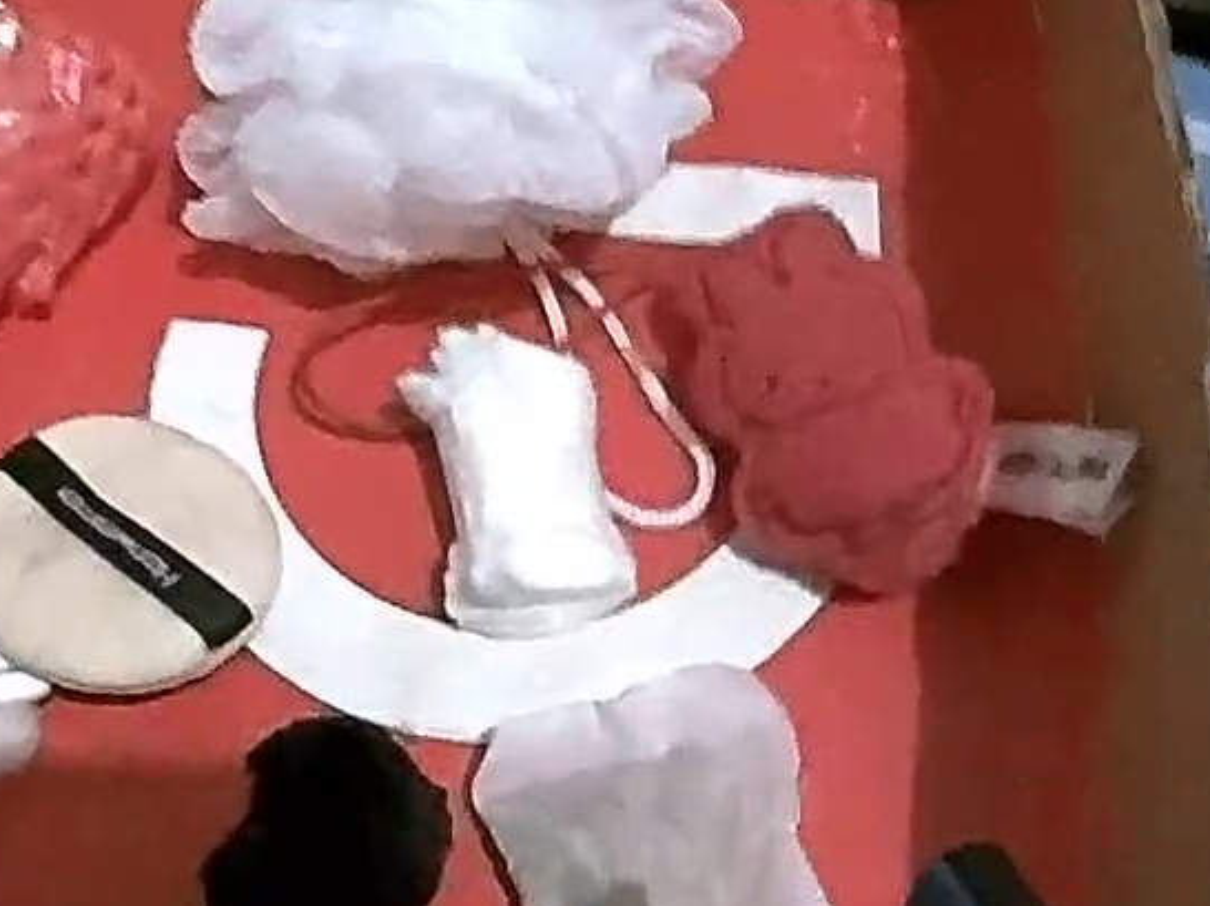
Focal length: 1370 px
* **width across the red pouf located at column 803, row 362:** 4.0cm.
